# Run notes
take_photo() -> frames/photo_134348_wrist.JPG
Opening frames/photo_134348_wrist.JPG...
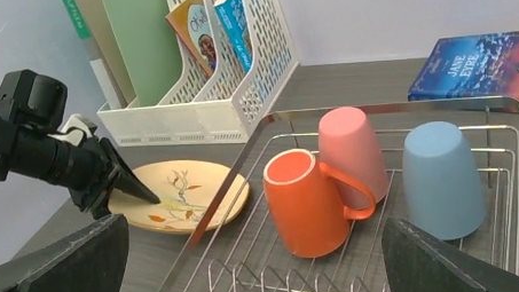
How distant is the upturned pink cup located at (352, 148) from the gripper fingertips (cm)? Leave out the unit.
35.1

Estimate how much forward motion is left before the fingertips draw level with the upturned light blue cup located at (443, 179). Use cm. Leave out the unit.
18.1

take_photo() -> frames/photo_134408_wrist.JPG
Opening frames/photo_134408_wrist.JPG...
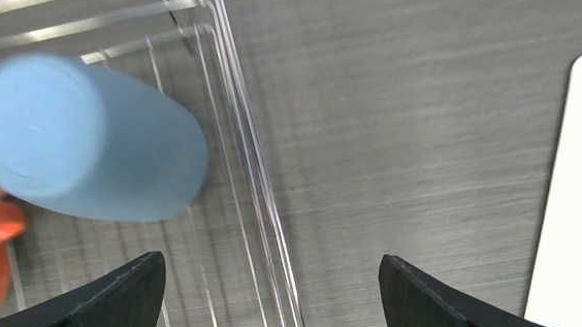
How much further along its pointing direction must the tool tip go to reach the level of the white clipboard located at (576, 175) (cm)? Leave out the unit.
10.8

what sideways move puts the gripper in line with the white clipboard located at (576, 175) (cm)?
19.8 to the right

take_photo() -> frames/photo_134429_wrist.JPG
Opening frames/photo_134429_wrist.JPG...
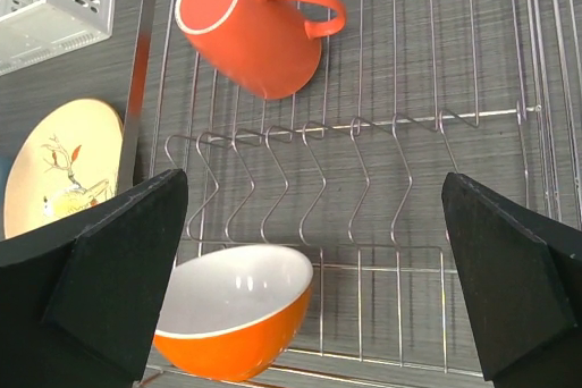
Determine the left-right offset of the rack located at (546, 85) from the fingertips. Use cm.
16.7 to the right

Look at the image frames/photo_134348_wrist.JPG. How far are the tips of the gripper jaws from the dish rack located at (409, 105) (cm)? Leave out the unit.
43.6

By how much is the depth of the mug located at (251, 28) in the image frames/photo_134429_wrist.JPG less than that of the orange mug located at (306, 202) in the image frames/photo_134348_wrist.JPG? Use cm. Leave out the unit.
15.0

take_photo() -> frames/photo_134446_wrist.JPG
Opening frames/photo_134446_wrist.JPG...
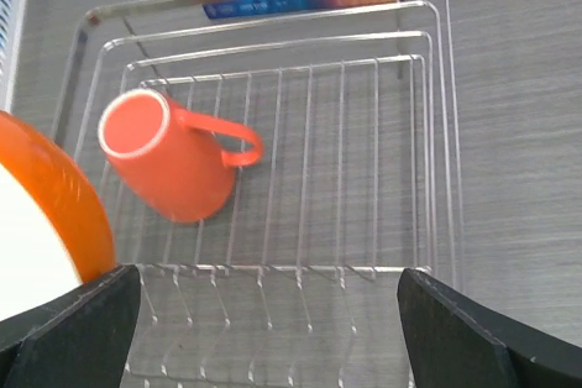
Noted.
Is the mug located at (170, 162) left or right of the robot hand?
left

